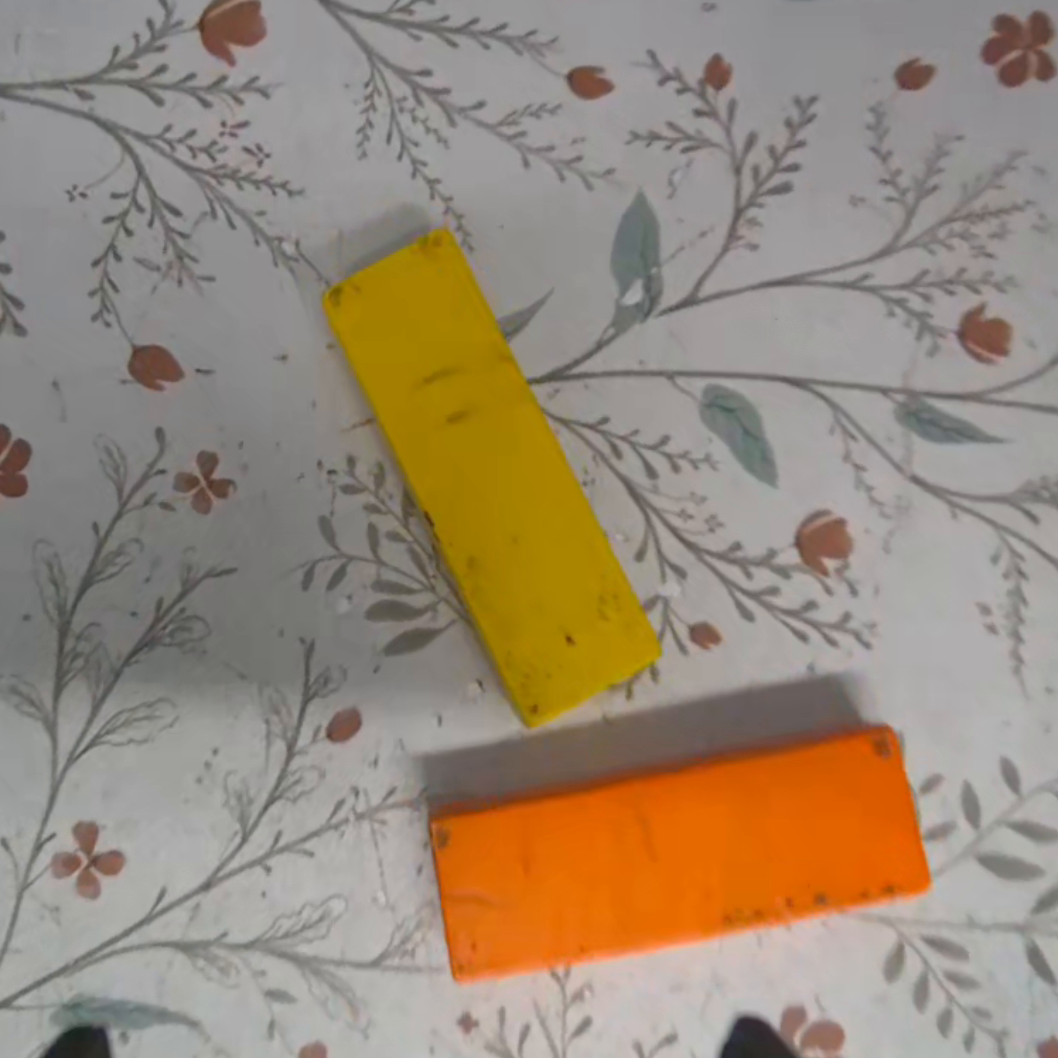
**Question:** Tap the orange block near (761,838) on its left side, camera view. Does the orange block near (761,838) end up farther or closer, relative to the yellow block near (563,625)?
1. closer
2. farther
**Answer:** 2

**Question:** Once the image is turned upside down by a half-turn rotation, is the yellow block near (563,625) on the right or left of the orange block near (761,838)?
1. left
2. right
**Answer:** 2

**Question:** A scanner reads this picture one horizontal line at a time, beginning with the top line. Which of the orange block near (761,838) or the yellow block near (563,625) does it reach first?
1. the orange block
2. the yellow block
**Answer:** 2

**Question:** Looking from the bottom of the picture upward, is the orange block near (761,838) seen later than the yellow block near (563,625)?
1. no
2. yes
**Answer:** 1

